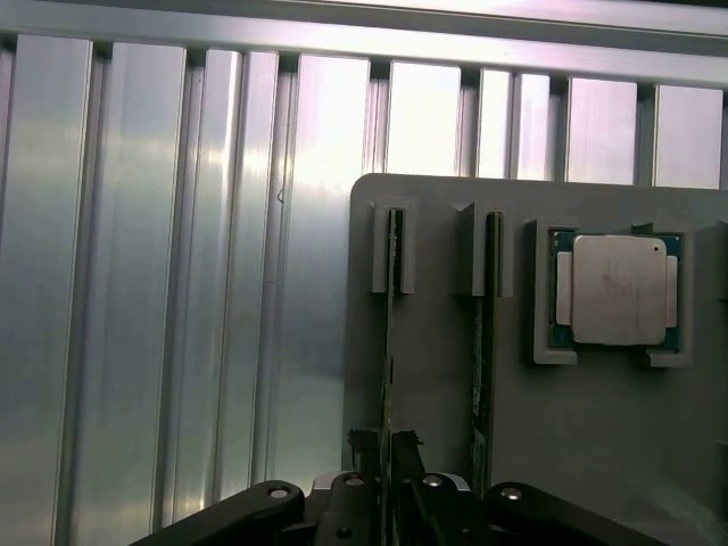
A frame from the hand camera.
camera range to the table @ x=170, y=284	188 millimetres
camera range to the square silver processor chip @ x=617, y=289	173 millimetres
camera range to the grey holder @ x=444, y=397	183 millimetres
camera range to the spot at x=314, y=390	187 millimetres
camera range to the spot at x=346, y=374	184 millimetres
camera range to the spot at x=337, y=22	195 millimetres
